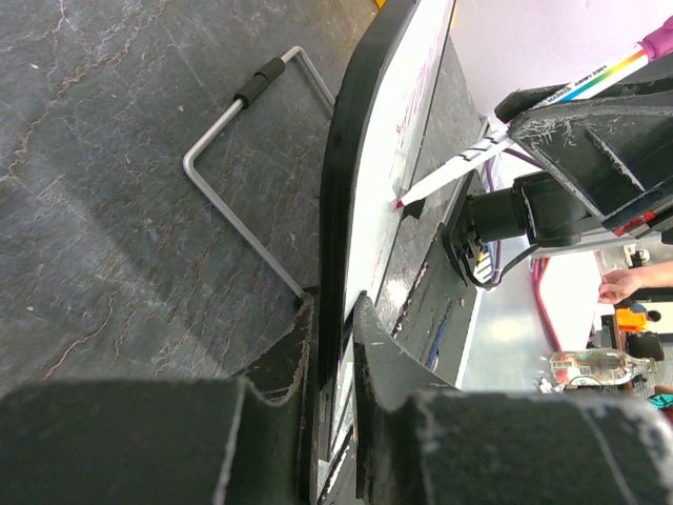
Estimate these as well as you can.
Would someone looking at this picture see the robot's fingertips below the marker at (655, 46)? yes
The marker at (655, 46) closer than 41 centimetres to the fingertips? yes
